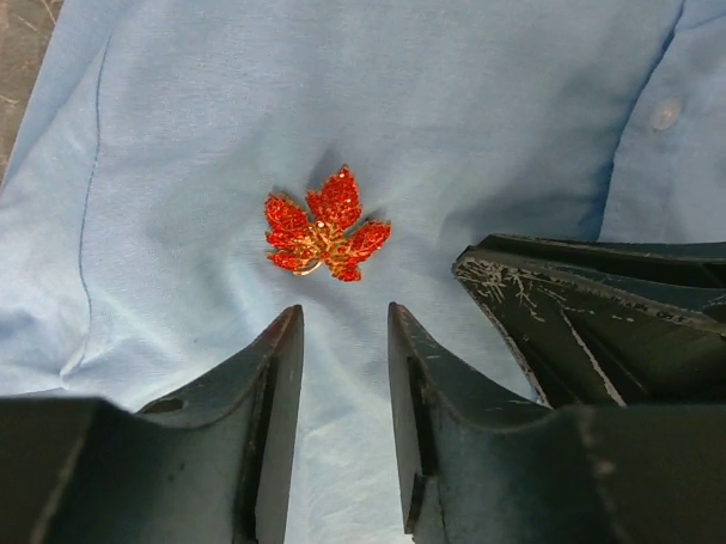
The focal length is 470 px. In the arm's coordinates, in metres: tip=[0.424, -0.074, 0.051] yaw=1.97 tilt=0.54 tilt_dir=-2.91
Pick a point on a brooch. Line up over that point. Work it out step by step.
Brooch: at (304, 242)
Going straight down, the gripper lands at: (337, 278)
Error right in the picture ≈ -0.012 m
Error up in the picture ≈ 0.016 m
Picture right, in the arm's axes = (cos(yaw), sin(yaw)) = (cos(1.97), sin(1.97)) = (-0.389, 0.921)
Picture up, in the arm's axes = (-sin(yaw), cos(yaw)) = (-0.921, -0.389)
Move = error right × picture right + error up × picture up = -0.012 × (-0.389, 0.921) + 0.016 × (-0.921, -0.389) = (-0.010, -0.017) m
Target = tip + move = (0.424, -0.074) + (-0.010, -0.017) = (0.414, -0.091) m
Length of the move = √((-0.010)² + (-0.017)²) = 0.01972 m
Lined up before moving (within 0.02 m)? 0.01972 < 0.02, so yes
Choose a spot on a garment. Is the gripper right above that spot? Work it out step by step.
Garment: at (490, 102)
Going straight down, the gripper lands at: (337, 278)
Error right in the picture ≈ 0.053 m
Error up in the picture ≈ 0.064 m
Picture right, in the arm's axes = (cos(yaw), sin(yaw)) = (cos(1.97), sin(1.97)) = (-0.389, 0.921)
Picture up, in the arm's axes = (-sin(yaw), cos(yaw)) = (-0.921, -0.389)
Move = error right × picture right + error up × picture up = 0.053 × (-0.389, 0.921) + 0.064 × (-0.921, -0.389) = (-0.080, 0.024) m
Target = tip + move = (0.424, -0.074) + (-0.080, 0.024) = (0.344, -0.050) m
Length of the move = √((-0.080)² + 0.024²) = 0.084 m
Lined up (within 0.02 m)? 0.084 ≥ 0.02, so no
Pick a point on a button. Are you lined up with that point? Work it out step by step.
Button: at (666, 114)
Going straight down, the gripper lands at: (337, 278)
Error right in the picture ≈ 0.120 m
Error up in the picture ≈ 0.060 m
Picture right, in the arm's axes = (cos(yaw), sin(yaw)) = (cos(1.97), sin(1.97)) = (-0.389, 0.921)
Picture up, in the arm's axes = (-sin(yaw), cos(yaw)) = (-0.921, -0.389)
Move = error right × picture right + error up × picture up = 0.120 × (-0.389, 0.921) + 0.060 × (-0.921, -0.389) = (-0.102, 0.087) m
Target = tip + move = (0.424, -0.074) + (-0.102, 0.087) = (0.322, 0.013) m
Length of the move = √((-0.102)² + 0.087²) = 0.134 m
Lined up (within 0.02 m)? 0.134 ≥ 0.02, so no
